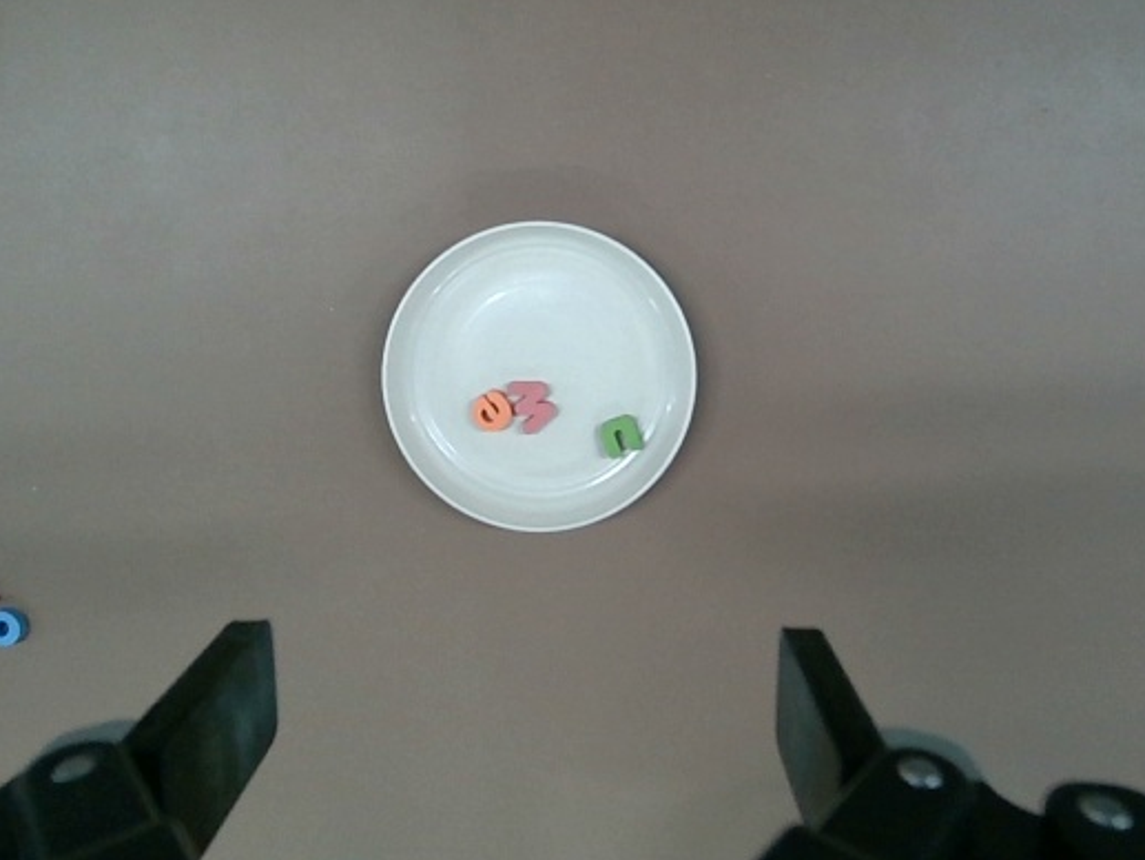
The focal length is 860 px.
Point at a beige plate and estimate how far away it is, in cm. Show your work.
Position in the image: (452, 331)
Endpoints: (382, 377), (696, 377)
Span in the image = 696 − 382 = 314 px
Real span ≈ 19.8 cm
Distance from the camera = focal length × real span ÷ span in the image = 860 × 19.8 ÷ 314 = 54.2 cm
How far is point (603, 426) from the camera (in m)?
0.560
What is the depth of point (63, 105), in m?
0.548
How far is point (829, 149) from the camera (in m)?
0.548
